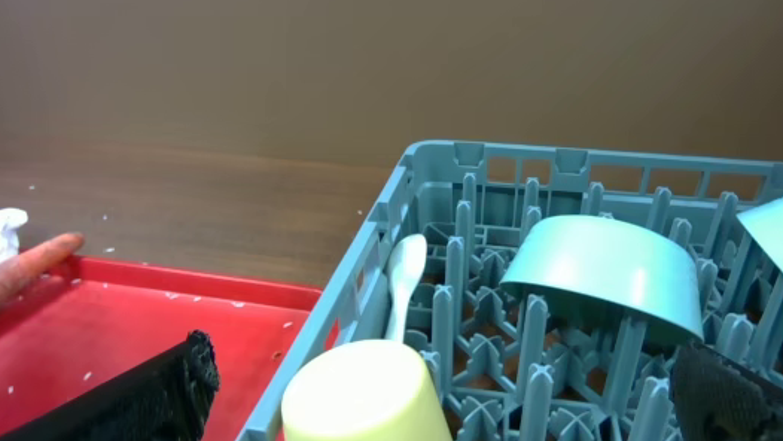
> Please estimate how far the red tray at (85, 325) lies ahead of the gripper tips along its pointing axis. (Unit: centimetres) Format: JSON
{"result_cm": 21.5}
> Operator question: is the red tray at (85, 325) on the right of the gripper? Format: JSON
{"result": false}
